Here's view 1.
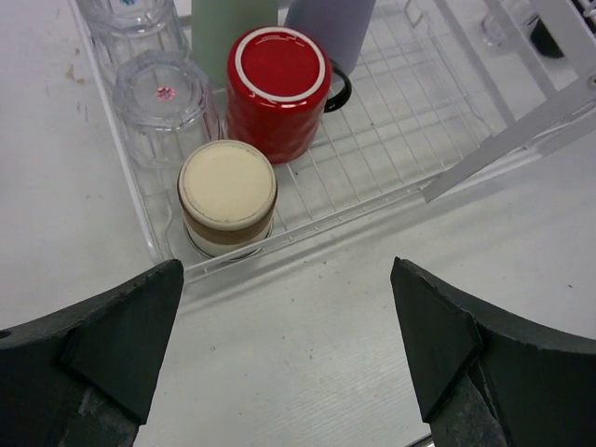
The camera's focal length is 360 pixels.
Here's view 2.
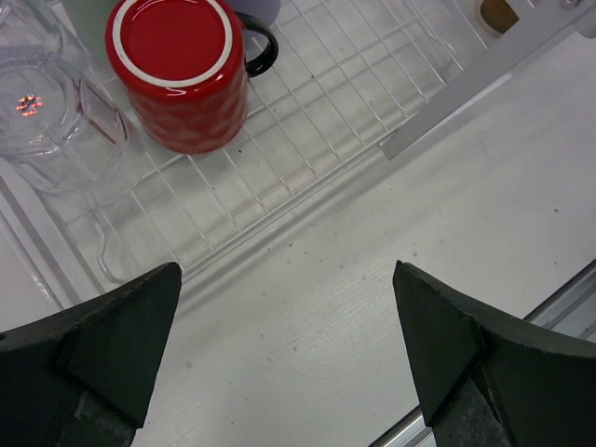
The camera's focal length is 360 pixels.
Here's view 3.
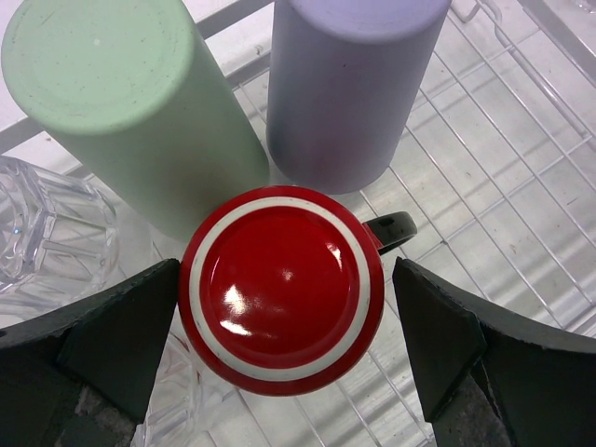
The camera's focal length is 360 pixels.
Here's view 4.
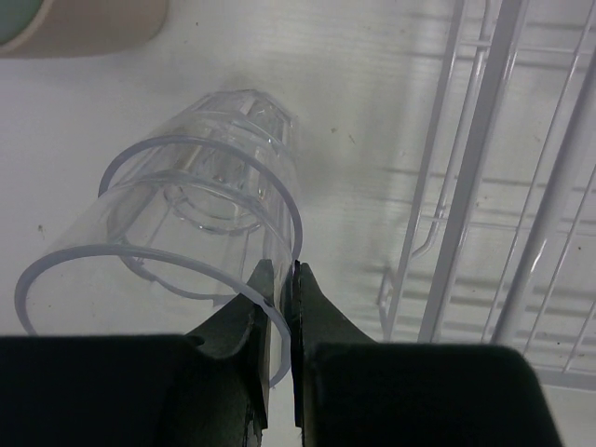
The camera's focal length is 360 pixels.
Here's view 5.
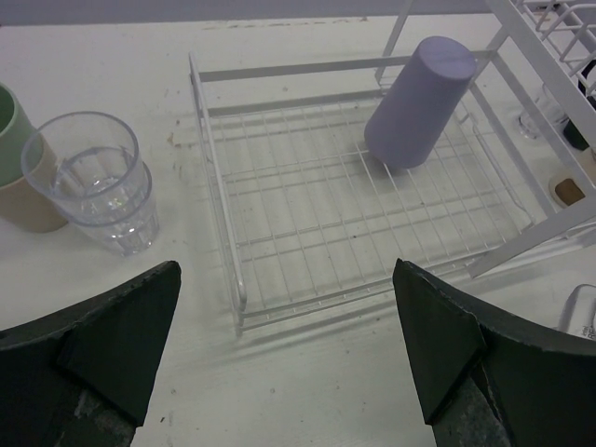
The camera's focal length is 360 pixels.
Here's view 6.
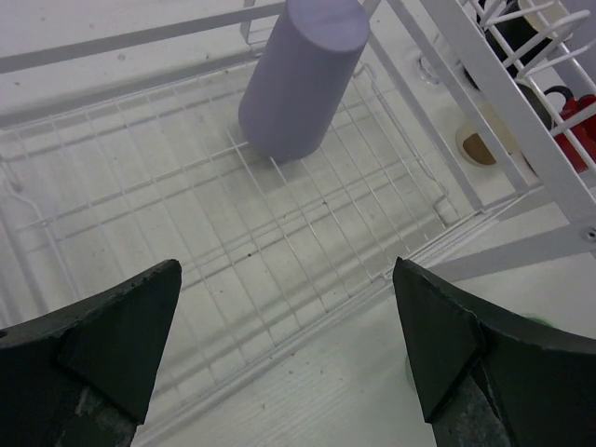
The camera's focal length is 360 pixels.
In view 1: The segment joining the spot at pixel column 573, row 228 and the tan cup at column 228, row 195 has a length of 44 cm.
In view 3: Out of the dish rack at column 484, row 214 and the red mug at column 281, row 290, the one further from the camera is the dish rack.
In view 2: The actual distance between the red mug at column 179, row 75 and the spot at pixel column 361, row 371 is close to 28 cm.
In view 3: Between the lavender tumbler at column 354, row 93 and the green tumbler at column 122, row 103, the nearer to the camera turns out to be the green tumbler.
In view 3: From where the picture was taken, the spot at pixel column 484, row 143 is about 29 cm away.
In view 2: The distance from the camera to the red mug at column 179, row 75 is 21 cm.
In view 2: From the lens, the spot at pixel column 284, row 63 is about 37 cm away.
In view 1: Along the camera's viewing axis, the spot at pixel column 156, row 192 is 36 cm out.
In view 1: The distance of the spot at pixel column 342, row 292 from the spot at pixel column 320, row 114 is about 18 cm.
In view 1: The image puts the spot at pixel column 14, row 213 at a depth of 33 cm.
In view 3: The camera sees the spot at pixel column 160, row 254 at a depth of 27 cm.
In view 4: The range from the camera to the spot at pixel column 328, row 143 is 22 cm.
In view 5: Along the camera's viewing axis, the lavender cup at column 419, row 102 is 36 cm out.
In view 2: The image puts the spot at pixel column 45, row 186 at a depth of 23 cm.
